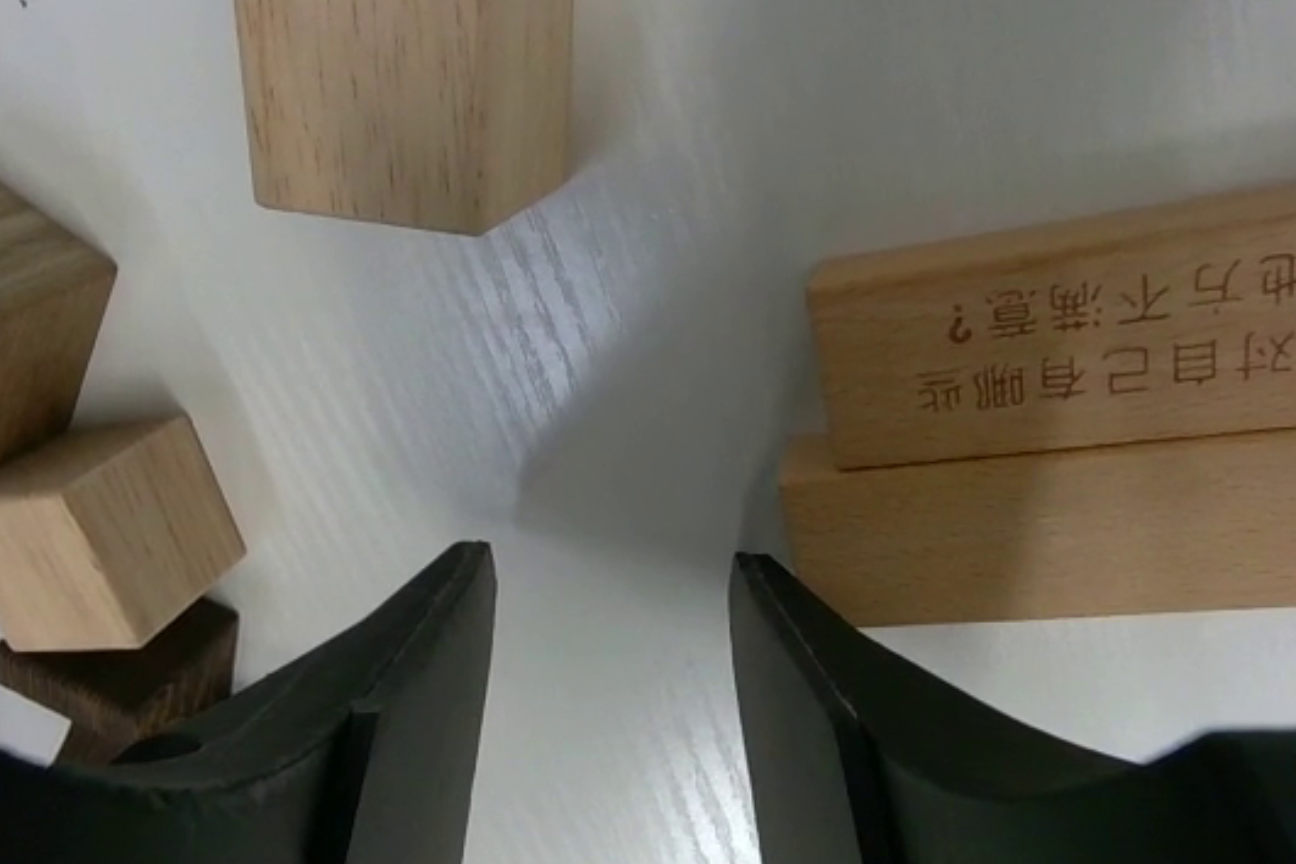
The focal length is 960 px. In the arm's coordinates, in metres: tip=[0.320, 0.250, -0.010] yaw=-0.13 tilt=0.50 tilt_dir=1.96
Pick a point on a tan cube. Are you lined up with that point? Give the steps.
Tan cube: at (106, 530)
Going straight down, the gripper lands at: (615, 553)
Error right in the image ≈ -0.077 m
Error up in the image ≈ 0.006 m
Image right, in the arm's axes = (cos(yaw), sin(yaw)) = (cos(-0.13), sin(-0.13)) = (0.992, -0.130)
Image up, in the arm's axes = (-sin(yaw), cos(yaw)) = (0.130, 0.992)
Move = error right × image right + error up × image up = -0.077 × (0.992, -0.130) + 0.006 × (0.130, 0.992) = (-0.076, 0.016) m
Goal = tip + move = (0.320, 0.250) + (-0.076, 0.016) = (0.244, 0.266) m
Distance to move = √((-0.076)² + 0.016²) = 0.078 m
Lined up (within 0.02 m)? 0.078 ≥ 0.02, so no
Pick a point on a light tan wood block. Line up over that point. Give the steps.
Light tan wood block: at (403, 67)
Going straight down, the gripper lands at: (615, 553)
Error right in the image ≈ -0.015 m
Error up in the image ≈ 0.076 m
Image right, in the arm's axes = (cos(yaw), sin(yaw)) = (cos(-0.13), sin(-0.13)) = (0.992, -0.130)
Image up, in the arm's axes = (-sin(yaw), cos(yaw)) = (0.130, 0.992)
Move = error right × image right + error up × image up = -0.015 × (0.992, -0.130) + 0.076 × (0.130, 0.992) = (-0.005, 0.077) m
Goal = tip + move = (0.320, 0.250) + (-0.005, 0.077) = (0.315, 0.327) m
Distance to move = √((-0.005)² + 0.077²) = 0.077 m
Lined up before the move (within 0.02 m)? 0.077 ≥ 0.02, so no
